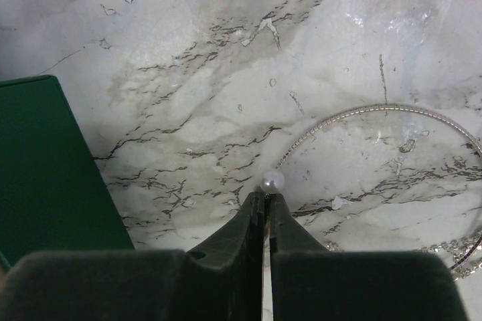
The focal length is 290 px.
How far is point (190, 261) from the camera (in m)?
0.04
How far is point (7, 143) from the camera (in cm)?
10.7
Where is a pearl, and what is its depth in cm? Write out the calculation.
Pixel: (274, 178)
Opposite edges: (262, 181), (284, 181)
Apparent span = 284 - 262 = 22 px
True span ~ 1.1 cm
Depth = focal length * true span / apparent span = 290 * 1.1 / 22 = 14.5 cm
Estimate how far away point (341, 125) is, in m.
0.13
